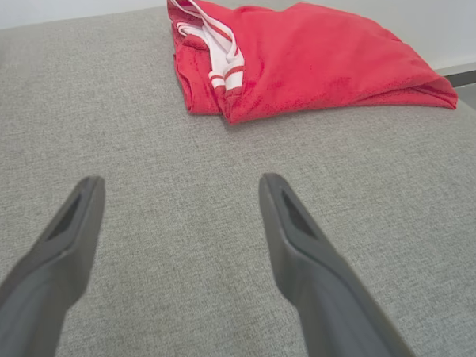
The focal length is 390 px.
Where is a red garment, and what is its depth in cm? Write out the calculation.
Position in the image: (267, 62)
Edges: (175, 54), (444, 79)
Size in pixels = √((444 - 175)² + (79 - 54)²) = 270 px
Physical size ≈ 20.6 cm
Distance = focal length × physical size / size in pixels = 390 × 20.6 / 270 = 29.8 cm
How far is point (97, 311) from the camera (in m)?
0.18
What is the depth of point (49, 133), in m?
0.26
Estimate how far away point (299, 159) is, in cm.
24.5
